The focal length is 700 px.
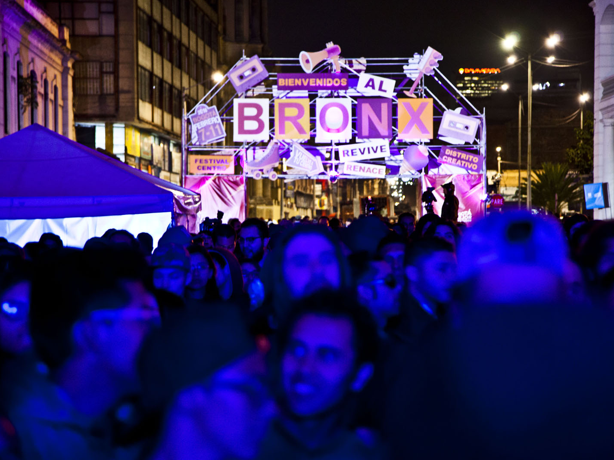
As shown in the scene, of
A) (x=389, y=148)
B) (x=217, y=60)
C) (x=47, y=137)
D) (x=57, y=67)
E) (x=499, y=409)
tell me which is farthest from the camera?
(x=217, y=60)

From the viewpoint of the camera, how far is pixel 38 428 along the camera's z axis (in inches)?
105

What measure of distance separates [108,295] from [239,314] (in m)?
0.64

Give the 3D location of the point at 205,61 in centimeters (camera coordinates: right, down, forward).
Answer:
(-877, -1460, 6106)

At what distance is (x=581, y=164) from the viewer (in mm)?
47059

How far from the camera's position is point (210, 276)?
17.8 ft

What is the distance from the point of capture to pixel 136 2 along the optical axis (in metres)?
43.6

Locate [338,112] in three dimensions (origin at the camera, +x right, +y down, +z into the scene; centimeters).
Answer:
(107, -397, 2359)

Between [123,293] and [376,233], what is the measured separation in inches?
143

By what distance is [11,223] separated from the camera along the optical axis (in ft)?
38.9

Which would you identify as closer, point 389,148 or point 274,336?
point 274,336

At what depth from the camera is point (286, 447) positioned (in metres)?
2.19

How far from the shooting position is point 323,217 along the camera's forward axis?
14769 millimetres

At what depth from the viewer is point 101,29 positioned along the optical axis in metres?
42.9

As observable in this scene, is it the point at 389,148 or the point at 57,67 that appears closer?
the point at 389,148

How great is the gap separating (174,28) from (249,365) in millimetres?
52964

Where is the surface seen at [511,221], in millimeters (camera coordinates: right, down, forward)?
(604, -24, 2059)

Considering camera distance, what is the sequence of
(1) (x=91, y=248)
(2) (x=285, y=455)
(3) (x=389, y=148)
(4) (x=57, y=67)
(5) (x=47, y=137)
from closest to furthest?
(2) (x=285, y=455) → (1) (x=91, y=248) → (5) (x=47, y=137) → (3) (x=389, y=148) → (4) (x=57, y=67)

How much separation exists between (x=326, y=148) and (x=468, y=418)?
73.8ft

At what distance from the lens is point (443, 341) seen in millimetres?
1623

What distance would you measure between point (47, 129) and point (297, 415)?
1178cm

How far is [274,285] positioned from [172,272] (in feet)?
4.15

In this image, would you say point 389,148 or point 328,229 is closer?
point 328,229
